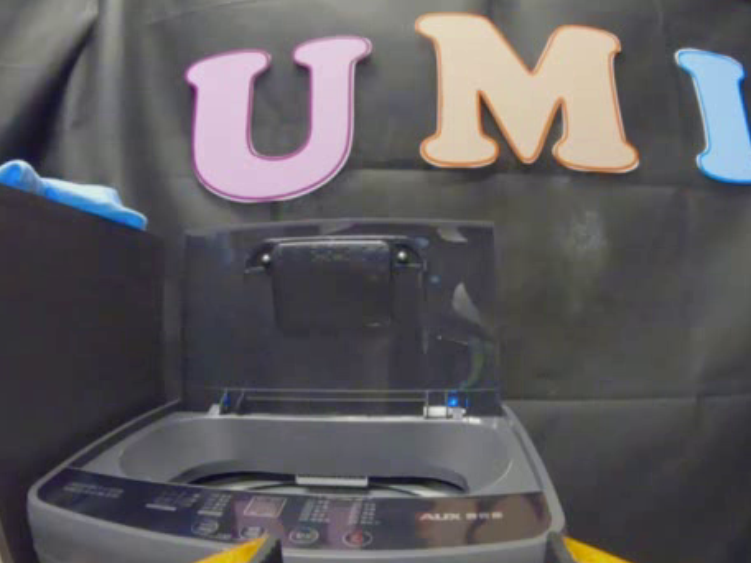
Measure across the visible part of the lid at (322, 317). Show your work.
Actual size: about 35.0 cm
Edge pixels: (183, 317), (493, 317)
Apparent size = 493 - 183 = 310 px
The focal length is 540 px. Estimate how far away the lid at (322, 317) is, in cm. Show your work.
Depth = focal length * actual size / apparent size = 540 * 35.0 / 310 = 61.0 cm
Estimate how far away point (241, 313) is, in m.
0.576
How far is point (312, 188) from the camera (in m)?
0.752
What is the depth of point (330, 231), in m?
0.577
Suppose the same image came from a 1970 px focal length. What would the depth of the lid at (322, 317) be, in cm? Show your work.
Depth = focal length * actual size / apparent size = 1970 * 35.0 / 310 = 222.4 cm
